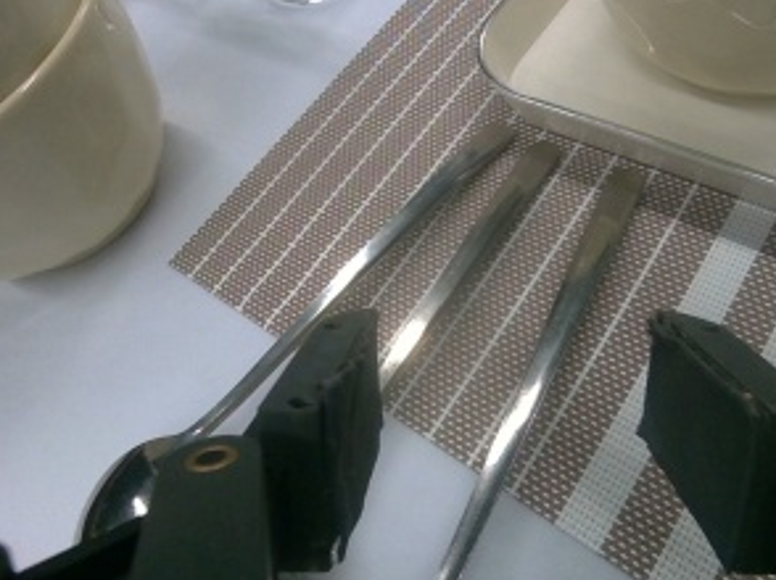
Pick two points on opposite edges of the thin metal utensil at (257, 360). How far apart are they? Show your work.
Physical span ~ 16.6 cm
Edge pixels: (83, 535), (493, 125)
Apparent span = sqrt((493 - 83)**2 + (535 - 125)**2) = 580 px
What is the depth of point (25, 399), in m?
0.18
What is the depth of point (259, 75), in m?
0.23
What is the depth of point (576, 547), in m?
0.13
